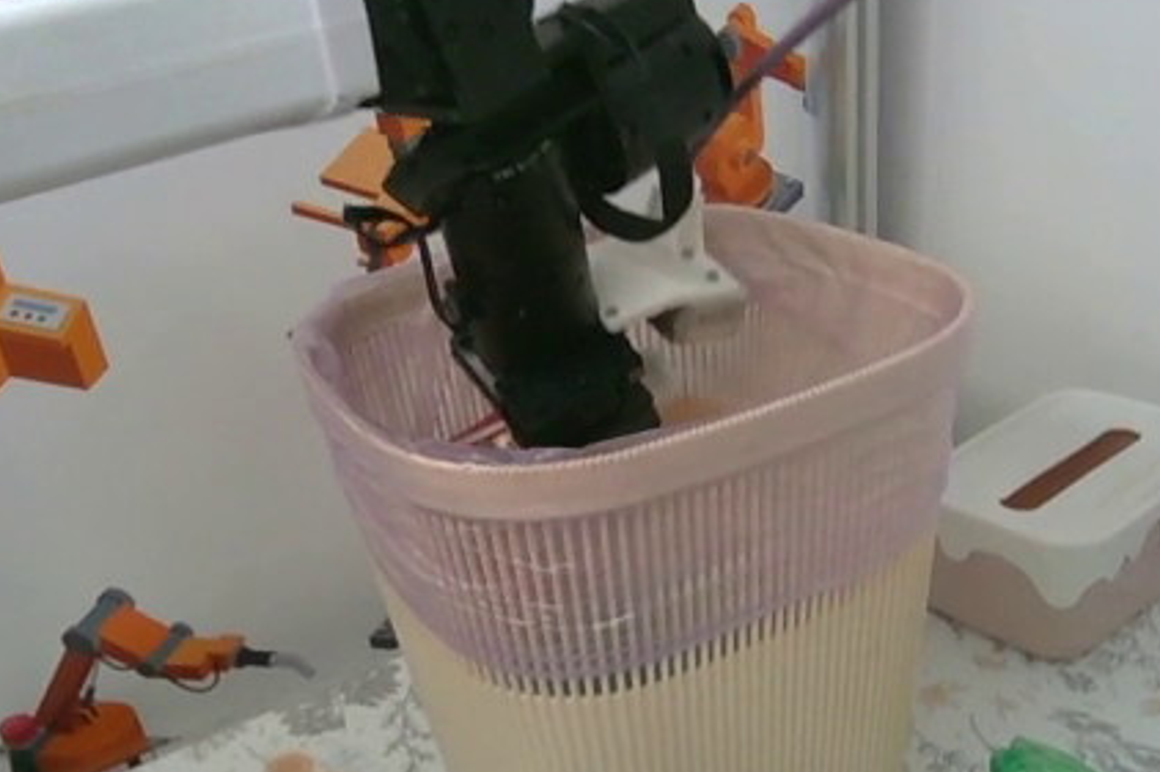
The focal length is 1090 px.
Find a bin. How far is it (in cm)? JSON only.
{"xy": [696, 652], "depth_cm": 38.5}
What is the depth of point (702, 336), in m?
0.51
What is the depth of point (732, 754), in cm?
41.8
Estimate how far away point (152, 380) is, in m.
0.70
